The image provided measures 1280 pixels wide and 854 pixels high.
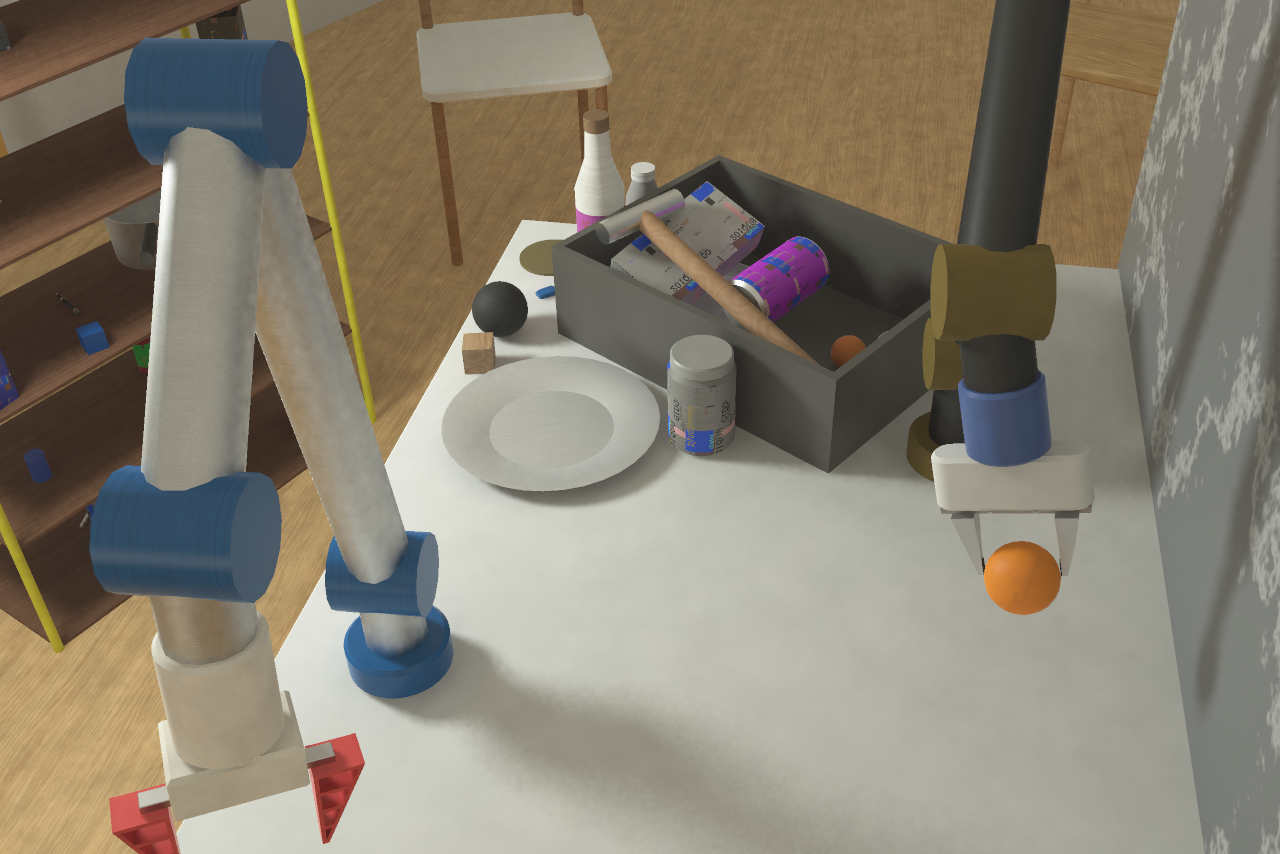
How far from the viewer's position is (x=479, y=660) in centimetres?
115.9

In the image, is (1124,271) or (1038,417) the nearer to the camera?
(1038,417)

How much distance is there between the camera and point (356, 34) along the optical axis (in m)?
4.436

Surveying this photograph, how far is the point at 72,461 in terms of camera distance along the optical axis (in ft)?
7.473

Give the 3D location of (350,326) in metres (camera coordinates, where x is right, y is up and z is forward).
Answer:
(-0.577, 0.200, 2.582)

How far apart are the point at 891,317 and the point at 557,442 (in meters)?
0.455

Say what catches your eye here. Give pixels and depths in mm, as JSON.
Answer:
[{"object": "hammer", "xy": [692, 263], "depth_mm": 1432}, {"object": "ball", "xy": [846, 349], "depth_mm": 1459}]

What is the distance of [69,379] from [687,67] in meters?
2.564

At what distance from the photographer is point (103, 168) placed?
7.044 feet

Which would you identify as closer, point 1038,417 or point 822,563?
point 1038,417

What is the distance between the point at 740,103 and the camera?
392.4 centimetres

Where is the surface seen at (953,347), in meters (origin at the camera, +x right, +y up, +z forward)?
(0.301, 0.076, 1.243)

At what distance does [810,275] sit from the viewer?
1.456 meters

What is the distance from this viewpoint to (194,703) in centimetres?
73.0

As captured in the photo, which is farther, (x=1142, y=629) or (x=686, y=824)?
(x=1142, y=629)

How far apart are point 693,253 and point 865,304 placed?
10.58 inches

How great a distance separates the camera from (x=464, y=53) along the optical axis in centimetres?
310.3

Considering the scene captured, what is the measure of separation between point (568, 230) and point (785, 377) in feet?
1.789
